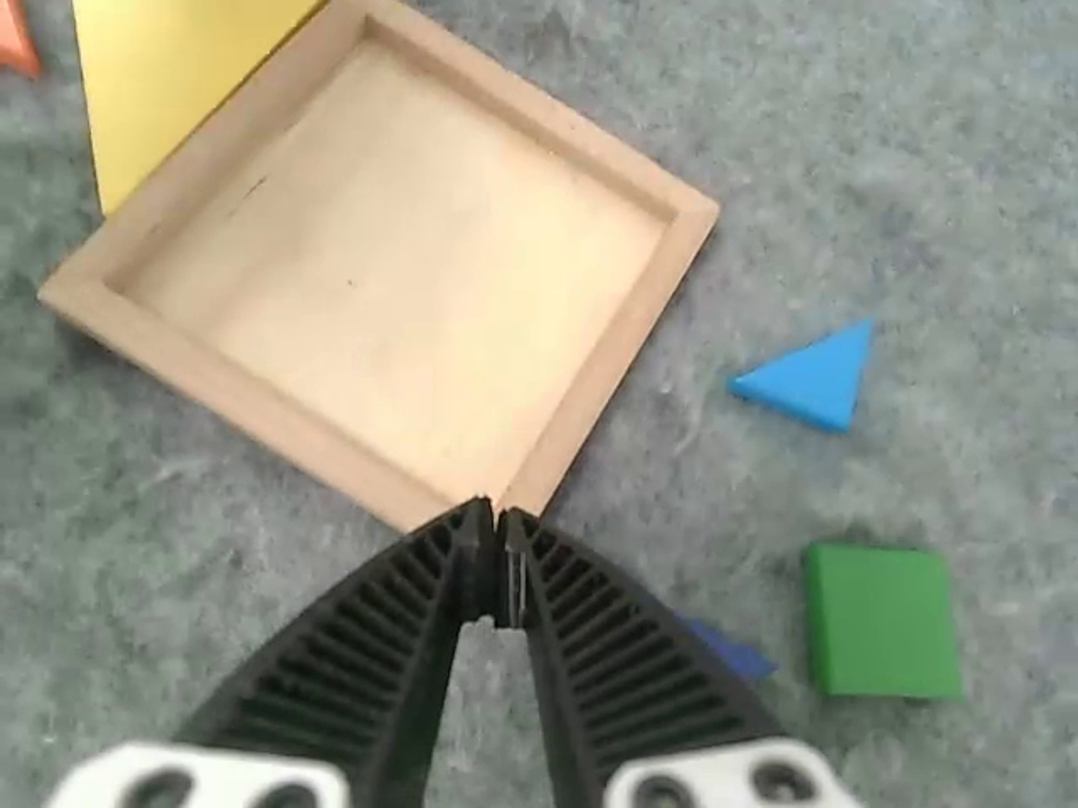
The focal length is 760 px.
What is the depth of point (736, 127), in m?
0.227
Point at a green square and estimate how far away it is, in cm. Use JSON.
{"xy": [880, 618], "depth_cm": 18.4}
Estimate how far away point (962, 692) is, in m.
0.182
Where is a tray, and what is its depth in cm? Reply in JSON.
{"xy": [691, 217], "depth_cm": 21.1}
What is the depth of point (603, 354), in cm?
19.5
